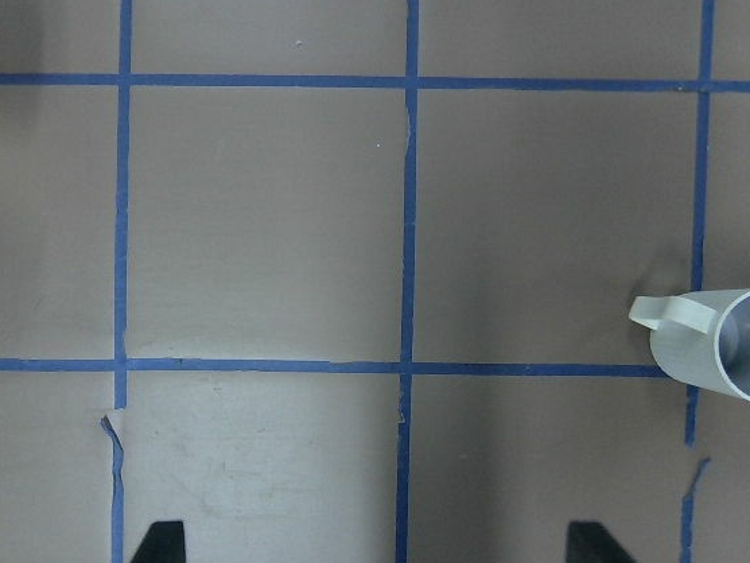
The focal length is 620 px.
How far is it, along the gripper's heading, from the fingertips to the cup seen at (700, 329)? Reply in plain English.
Counting only the direction the gripper points, the cup seen at (700, 329) is ahead of the jaw tips by 28 cm.
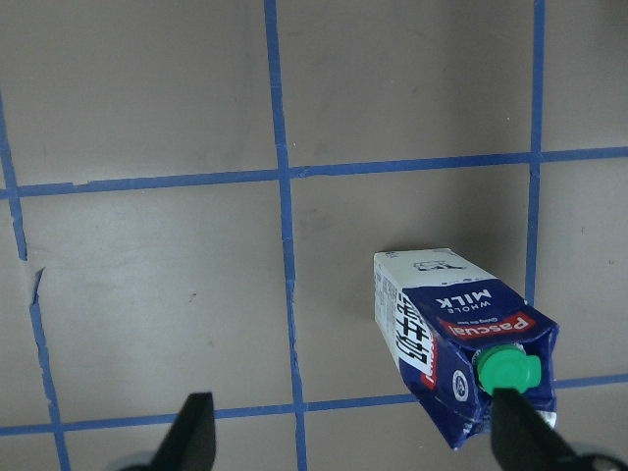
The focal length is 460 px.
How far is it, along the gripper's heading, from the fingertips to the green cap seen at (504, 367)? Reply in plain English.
Counting only the direction the gripper points, the green cap seen at (504, 367) is ahead of the jaw tips by 10 cm.
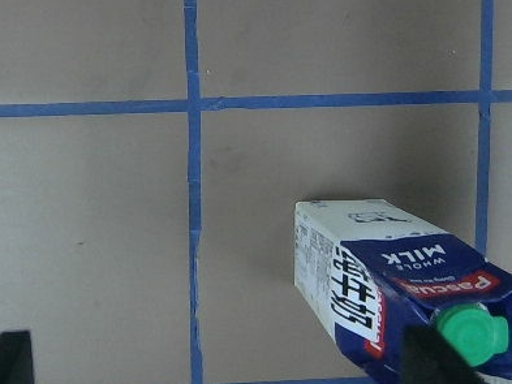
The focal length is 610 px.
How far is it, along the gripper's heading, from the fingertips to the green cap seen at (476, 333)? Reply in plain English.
Counting only the direction the gripper points, the green cap seen at (476, 333) is ahead of the jaw tips by 14 cm.
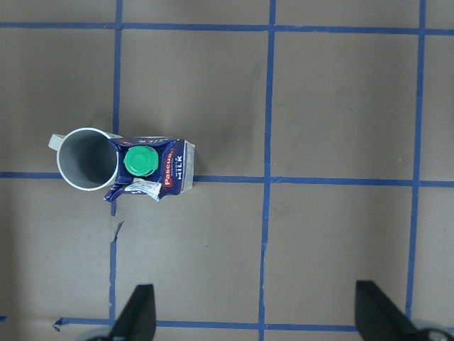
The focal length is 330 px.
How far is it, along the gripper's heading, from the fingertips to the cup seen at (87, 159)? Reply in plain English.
Counting only the direction the gripper points, the cup seen at (87, 159) is ahead of the jaw tips by 36 cm.
